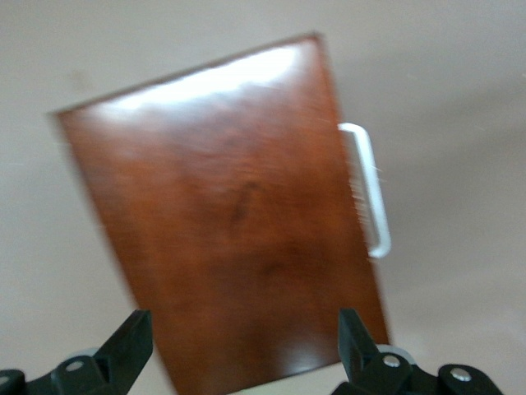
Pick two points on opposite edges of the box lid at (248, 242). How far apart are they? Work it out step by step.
Physical size ~ 34.0 cm
Edge pixels: (193, 69), (291, 376)
Apparent size = sqrt((291 - 193)**2 + (376 - 69)**2) = 322 px
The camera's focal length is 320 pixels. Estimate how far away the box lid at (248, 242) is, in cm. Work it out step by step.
Distance from the camera = focal length * physical size / apparent size = 320 * 34.0 / 322 = 33.8 cm
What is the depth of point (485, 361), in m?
0.615
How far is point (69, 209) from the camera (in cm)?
52.1
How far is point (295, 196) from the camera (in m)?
0.314
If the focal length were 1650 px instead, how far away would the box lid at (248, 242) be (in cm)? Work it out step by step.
Distance from the camera = focal length * physical size / apparent size = 1650 * 34.0 / 322 = 174.2 cm
